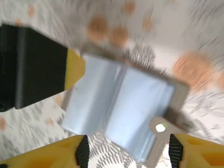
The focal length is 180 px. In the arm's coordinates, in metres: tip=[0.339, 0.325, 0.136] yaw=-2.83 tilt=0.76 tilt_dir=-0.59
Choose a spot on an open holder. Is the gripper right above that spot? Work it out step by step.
Open holder: at (122, 102)
Going straight down, the gripper lands at: (184, 118)
Gap right in the picture ≈ -0.072 m
Gap up in the picture ≈ 0.019 m
Picture right, in the arm's axes = (cos(yaw), sin(yaw)) = (cos(-2.83), sin(-2.83)) = (-0.952, -0.307)
Picture up, in the arm's axes = (-sin(yaw), cos(yaw)) = (0.307, -0.952)
Move = gap right · picture right + gap up · picture up = -0.072 · (-0.952, -0.307) + 0.019 · (0.307, -0.952) = (0.074, 0.004) m
Goal = tip + move = (0.339, 0.325) + (0.074, 0.004) = (0.413, 0.329) m
Distance to move = √(0.074² + 0.004²) = 0.074 m
Lined up (within 0.02 m)? 0.074 ≥ 0.02, so no
